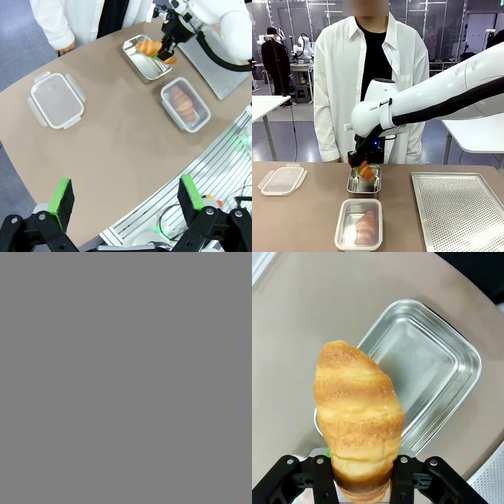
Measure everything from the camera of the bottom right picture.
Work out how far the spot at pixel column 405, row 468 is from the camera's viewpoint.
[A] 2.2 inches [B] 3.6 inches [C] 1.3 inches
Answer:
[B]
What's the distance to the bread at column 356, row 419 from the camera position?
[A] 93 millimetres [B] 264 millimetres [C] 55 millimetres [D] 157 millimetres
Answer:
[A]
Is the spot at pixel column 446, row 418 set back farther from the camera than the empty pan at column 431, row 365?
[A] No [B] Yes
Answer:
[A]
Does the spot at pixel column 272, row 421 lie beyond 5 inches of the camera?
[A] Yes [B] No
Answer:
[A]
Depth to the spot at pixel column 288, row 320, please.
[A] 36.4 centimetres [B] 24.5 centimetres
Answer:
[B]
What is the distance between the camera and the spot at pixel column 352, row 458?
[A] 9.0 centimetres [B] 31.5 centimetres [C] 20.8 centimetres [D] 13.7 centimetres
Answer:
[A]
